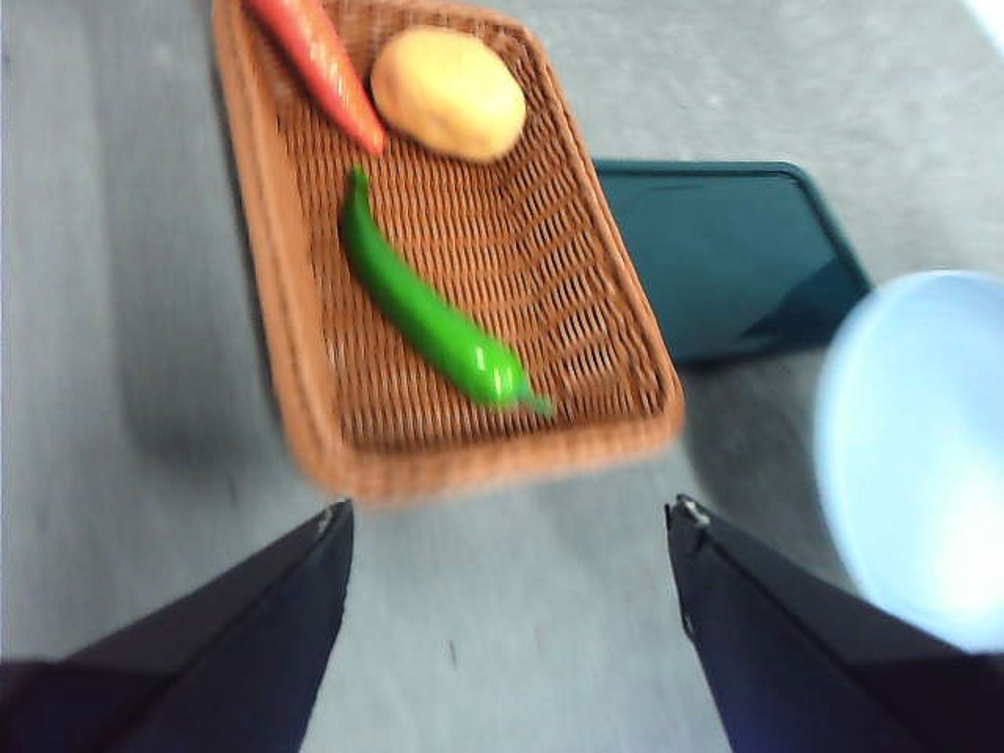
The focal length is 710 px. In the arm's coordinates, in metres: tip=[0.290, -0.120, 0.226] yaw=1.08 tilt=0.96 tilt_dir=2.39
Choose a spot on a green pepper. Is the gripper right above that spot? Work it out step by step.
Green pepper: pixel (432, 314)
Going straight down, the gripper lands at: (339, 692)
Offset right in the image ≈ 0.017 m
Offset up in the image ≈ 0.169 m
Image right, in the arm's axes = (cos(yaw), sin(yaw)) = (cos(1.08), sin(1.08)) = (0.471, 0.882)
Image up, in the arm's axes = (-sin(yaw), cos(yaw)) = (-0.882, 0.471)
Move = offset right * image right + offset up * image up = 0.017 * (0.471, 0.882) + 0.169 * (-0.882, 0.471) = (-0.141, 0.095) m
Goal = tip + move = (0.290, -0.120) + (-0.141, 0.095) = (0.149, -0.025) m
Distance to move = sqrt((-0.141)^2 + 0.095^2) = 0.170 m
Lined up (within 0.02 m)? 0.170 >= 0.02, so no
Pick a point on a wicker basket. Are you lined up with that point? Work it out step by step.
Wicker basket: pixel (267, 283)
Going straight down, the gripper lands at: (339, 692)
Offset right in the image ≈ -0.060 m
Offset up in the image ≈ 0.153 m
Image right, in the arm's axes = (cos(yaw), sin(yaw)) = (cos(1.08), sin(1.08)) = (0.471, 0.882)
Image up, in the arm's axes = (-sin(yaw), cos(yaw)) = (-0.882, 0.471)
Move = offset right * image right + offset up * image up = -0.060 * (0.471, 0.882) + 0.153 * (-0.882, 0.471) = (-0.163, 0.019) m
Goal = tip + move = (0.290, -0.120) + (-0.163, 0.019) = (0.127, -0.101) m
Distance to move = sqrt((-0.163)^2 + 0.019^2) = 0.164 m
Lined up (within 0.02 m)? 0.164 >= 0.02, so no
